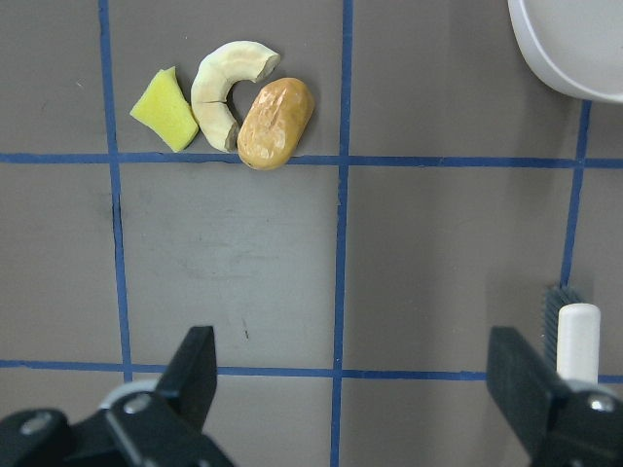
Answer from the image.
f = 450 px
How far is the surface at 322,381 to the surface at 373,352?
Answer:
about 2.5 in
Tell me if the surface at 36,252 is nearer to the camera than 30 in.
Answer:
yep
Tell me the distance between the camera and the surface at 366,418.
Answer:
about 19.4 in
For this image, determine the depth of the surface at 460,434.
Answer:
about 19.3 in
Camera distance of the surface at 373,352?
Answer:
about 19.1 in
